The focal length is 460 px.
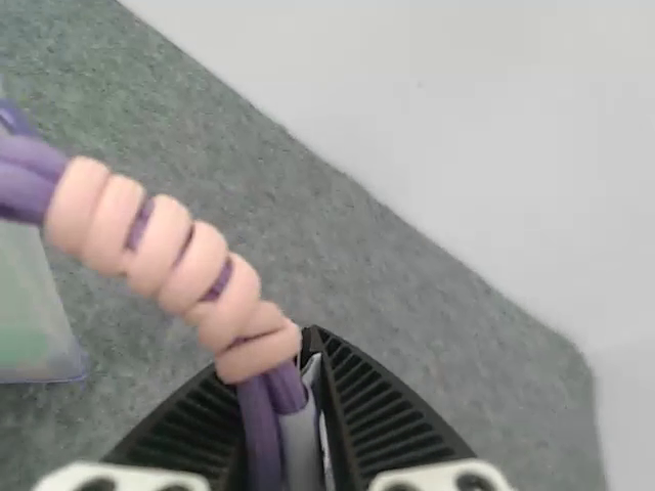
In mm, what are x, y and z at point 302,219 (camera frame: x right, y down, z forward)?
(-33, -25, 429)

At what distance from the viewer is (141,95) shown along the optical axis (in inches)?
15.34

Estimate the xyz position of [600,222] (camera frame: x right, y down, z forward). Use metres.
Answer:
(0.269, -0.024, 0.474)

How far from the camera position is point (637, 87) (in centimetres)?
38.0

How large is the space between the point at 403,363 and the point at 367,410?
32.9 centimetres

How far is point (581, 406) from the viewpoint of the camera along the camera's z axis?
0.539 m

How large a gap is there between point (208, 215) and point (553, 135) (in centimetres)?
31.5

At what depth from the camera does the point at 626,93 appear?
0.385 m

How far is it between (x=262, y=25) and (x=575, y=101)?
28.3cm

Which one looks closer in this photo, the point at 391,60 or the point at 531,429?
the point at 391,60

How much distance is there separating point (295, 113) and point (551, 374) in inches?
16.19

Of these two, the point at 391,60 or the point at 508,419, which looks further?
the point at 508,419

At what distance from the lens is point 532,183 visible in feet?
1.514

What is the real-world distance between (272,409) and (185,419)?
16 millimetres

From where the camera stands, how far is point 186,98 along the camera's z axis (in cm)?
41.9

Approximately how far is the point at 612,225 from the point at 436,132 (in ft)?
0.677

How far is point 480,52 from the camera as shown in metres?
0.391

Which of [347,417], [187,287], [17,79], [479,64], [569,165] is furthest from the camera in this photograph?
[569,165]

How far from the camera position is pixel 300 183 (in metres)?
0.453

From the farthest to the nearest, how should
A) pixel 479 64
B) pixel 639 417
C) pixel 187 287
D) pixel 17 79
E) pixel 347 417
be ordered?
pixel 639 417 → pixel 479 64 → pixel 17 79 → pixel 347 417 → pixel 187 287

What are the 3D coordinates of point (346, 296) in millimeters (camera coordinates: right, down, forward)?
(8, 45, 412)

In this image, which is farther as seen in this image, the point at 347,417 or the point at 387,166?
the point at 387,166

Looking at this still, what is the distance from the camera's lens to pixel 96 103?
35.9 centimetres
